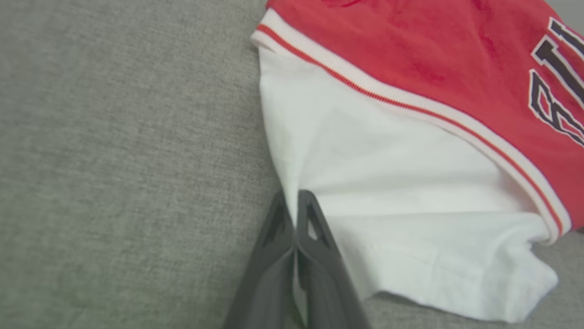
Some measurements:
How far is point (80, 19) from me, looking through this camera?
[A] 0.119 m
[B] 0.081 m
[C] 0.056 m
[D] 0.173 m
A
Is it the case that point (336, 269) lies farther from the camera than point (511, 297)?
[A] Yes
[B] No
B
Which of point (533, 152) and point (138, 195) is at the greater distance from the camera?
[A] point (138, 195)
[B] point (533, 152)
B
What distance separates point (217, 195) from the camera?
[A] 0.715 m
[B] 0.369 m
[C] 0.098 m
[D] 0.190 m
C
